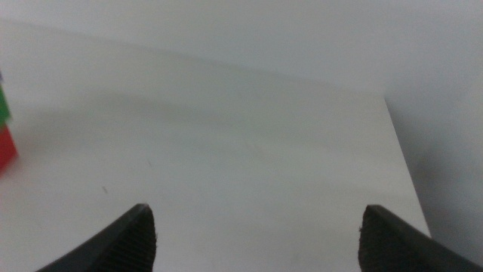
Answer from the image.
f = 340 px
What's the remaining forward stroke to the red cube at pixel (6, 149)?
23.0 cm
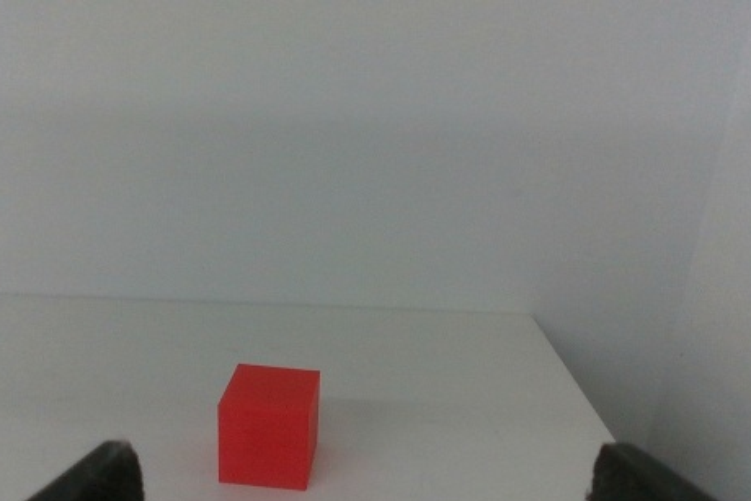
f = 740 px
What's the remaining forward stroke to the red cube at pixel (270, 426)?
25.4 cm
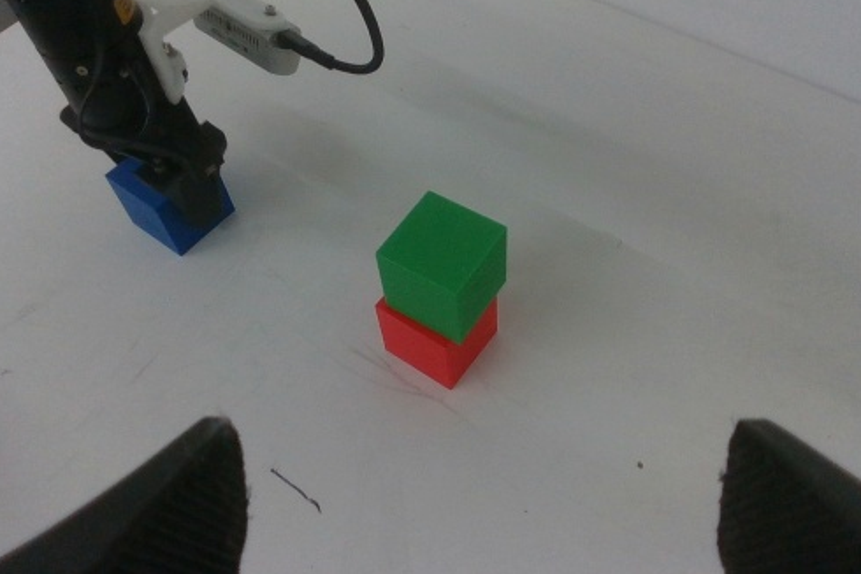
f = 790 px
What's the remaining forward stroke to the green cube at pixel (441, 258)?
27.9 cm
